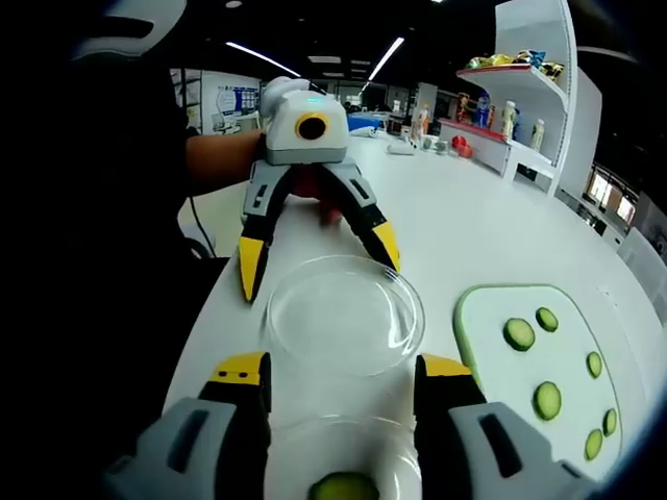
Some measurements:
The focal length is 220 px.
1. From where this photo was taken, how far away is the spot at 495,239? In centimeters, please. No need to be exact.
27 centimeters
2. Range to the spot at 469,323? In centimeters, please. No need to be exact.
15 centimeters
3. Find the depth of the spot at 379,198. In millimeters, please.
331 millimeters
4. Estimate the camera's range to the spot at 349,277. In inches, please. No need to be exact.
7 inches
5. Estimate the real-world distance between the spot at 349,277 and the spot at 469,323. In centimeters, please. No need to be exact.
11 centimeters
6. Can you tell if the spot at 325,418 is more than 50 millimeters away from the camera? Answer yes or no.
yes
